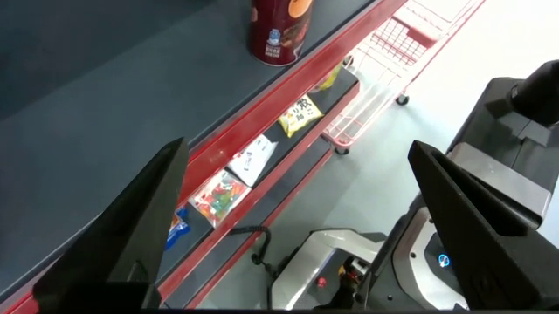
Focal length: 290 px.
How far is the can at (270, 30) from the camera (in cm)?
32.8
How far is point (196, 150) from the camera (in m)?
0.283
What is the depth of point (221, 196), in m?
0.669
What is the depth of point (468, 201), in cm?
9.1
